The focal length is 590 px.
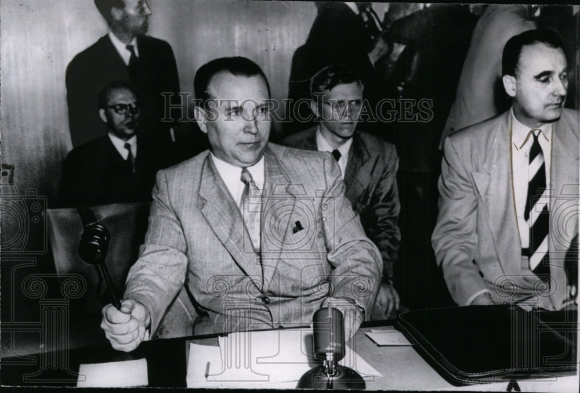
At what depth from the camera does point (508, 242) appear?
2.54 meters

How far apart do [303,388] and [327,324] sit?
0.33 m

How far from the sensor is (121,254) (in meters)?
2.50

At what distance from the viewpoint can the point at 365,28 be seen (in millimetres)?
2504

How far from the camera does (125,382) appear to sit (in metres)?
2.42

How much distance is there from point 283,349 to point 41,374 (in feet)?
3.50

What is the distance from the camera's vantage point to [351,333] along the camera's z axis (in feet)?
7.92

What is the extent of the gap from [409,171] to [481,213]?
0.36 metres

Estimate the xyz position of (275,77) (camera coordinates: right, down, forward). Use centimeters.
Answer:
(-6, -51, 249)

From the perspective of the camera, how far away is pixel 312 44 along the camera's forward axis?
249 cm

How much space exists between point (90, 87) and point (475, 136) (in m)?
1.67

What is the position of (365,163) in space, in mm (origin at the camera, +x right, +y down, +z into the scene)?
(329, -144, 2545)

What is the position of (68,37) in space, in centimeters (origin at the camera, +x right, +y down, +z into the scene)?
(-94, -68, 250)

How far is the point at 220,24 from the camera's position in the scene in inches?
97.7

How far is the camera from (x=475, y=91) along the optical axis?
253 centimetres

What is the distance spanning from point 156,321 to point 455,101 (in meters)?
1.58

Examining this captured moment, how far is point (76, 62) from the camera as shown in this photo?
8.20ft

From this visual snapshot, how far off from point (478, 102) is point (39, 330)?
2.15 metres
